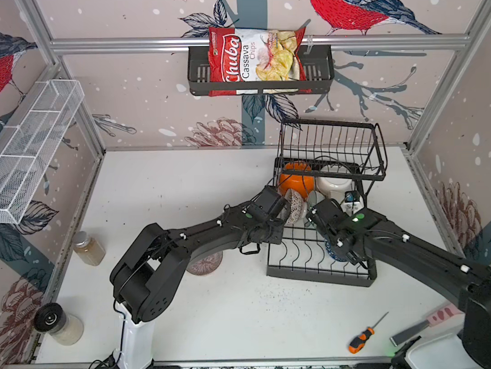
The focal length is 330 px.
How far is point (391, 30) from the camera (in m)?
0.946
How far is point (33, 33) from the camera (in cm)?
89.7
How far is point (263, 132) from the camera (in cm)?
122.9
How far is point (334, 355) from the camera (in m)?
0.790
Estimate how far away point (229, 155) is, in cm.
125.8
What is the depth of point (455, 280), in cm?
46.5
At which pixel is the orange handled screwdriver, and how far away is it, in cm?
(358, 343), 79.0 cm
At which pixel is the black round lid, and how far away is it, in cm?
(49, 311), 74.2 cm
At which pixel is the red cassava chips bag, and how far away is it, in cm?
(234, 54), 88.2 cm
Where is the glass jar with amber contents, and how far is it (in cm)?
(87, 248), 88.2 cm
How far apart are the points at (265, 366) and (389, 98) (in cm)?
91.3
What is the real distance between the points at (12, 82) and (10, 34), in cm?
11.4
